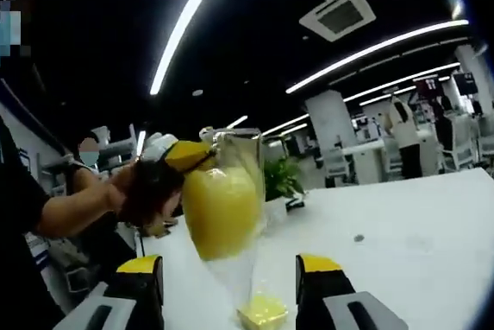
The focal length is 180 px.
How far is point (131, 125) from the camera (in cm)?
206.4
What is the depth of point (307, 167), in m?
4.729
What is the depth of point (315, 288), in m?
0.070
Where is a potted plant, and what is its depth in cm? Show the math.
Pixel: (281, 174)
Edges: (282, 158), (285, 217)
Apparent span = √((285 - 282)² + (217 - 158)²) = 59 px
True span ≈ 27.6 cm
Distance from the camera = focal length · true span / apparent span = 180 · 27.6 / 59 = 84.2 cm
